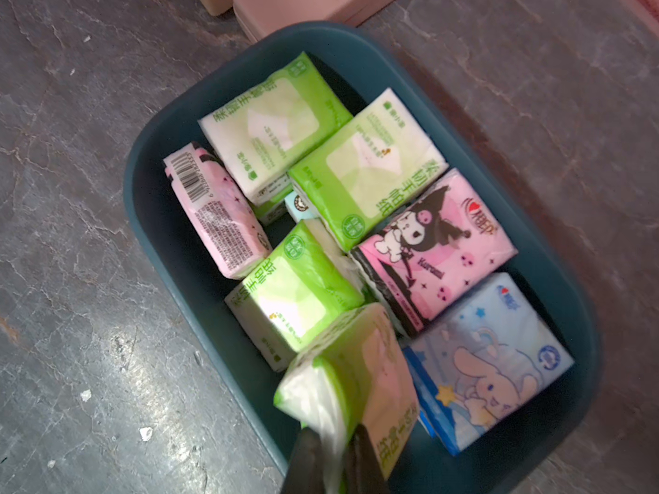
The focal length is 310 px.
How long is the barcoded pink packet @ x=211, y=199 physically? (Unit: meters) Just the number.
0.074

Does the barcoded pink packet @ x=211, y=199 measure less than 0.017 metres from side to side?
no

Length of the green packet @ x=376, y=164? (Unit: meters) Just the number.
0.071

